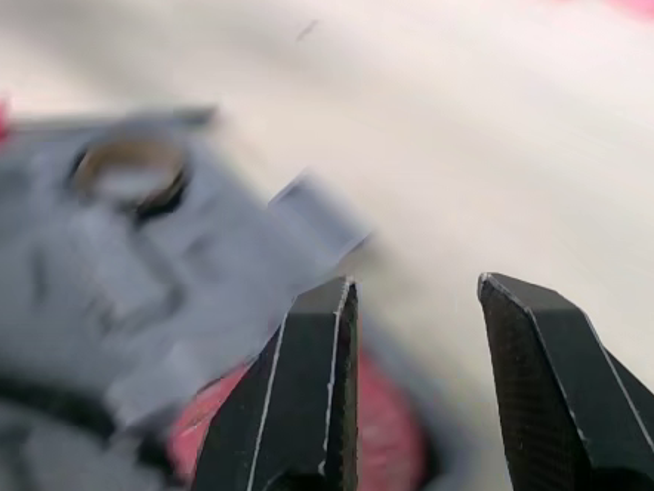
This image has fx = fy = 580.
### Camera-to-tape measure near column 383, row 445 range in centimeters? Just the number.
15

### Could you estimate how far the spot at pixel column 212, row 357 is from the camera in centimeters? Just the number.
18

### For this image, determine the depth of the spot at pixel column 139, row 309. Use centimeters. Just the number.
19

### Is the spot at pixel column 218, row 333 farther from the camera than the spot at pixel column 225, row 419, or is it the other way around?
spot at pixel column 218, row 333

